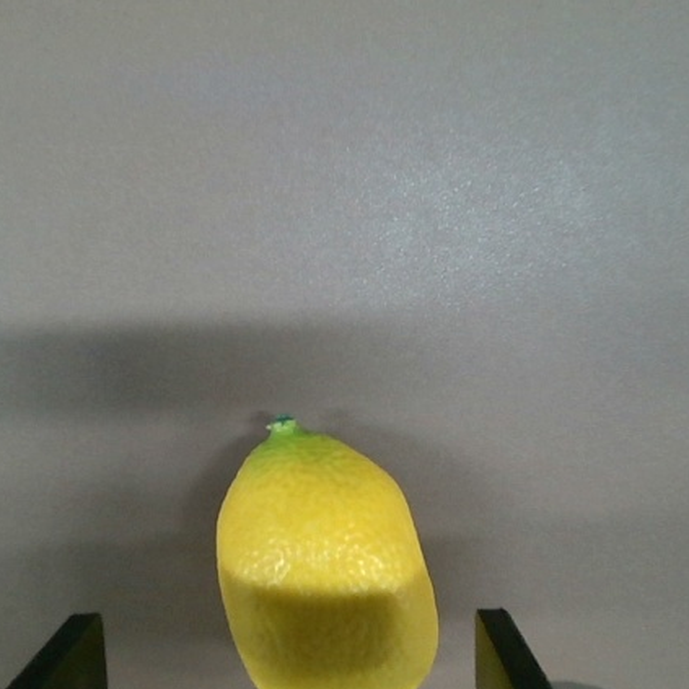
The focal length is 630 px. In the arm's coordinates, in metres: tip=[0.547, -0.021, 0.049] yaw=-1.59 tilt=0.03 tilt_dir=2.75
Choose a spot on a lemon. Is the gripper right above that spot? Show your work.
Lemon: pixel (326, 574)
Where the gripper would land: (291, 619)
Error right in the image ≈ 0.009 m
Error up in the image ≈ 0.013 m
Image right, in the arm's axes = (cos(yaw), sin(yaw)) = (cos(-1.59), sin(-1.59)) = (-0.019, -1.000)
Image up, in the arm's axes = (-sin(yaw), cos(yaw)) = (1.000, -0.019)
Move = error right · image right + error up · image up = 0.009 · (-0.019, -1.000) + 0.013 · (1.000, -0.019) = (0.013, -0.009) m
Goal = tip + move = (0.547, -0.021) + (0.013, -0.009) = (0.560, -0.030) m
Length of the move = √(0.013² + (-0.009)²) = 0.016 m
Lined up (within 0.02 m)? 0.016 < 0.02, so yes
